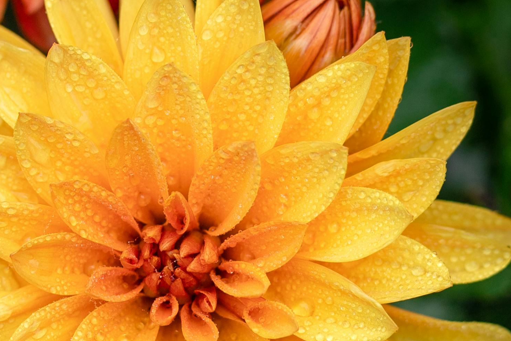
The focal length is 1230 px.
> Tell me how far it is between the unopened bud at (315, 18) and the wet petal at (328, 307). (in cm) Digits only.
4.5
> From where this photo was taken, how far away is the layered petal rosette at (186, 267)? (in cm) Digits only.
19.4
> distance camera the wet petal at (328, 307)
(in cm) Digits only.
18.2
> From the camera, how far is the unopened bud at (315, 18)? (in cm) Digits only.
19.0
> Camera-to-surface at (334, 313) range? (in cm) Digits only.
18.1
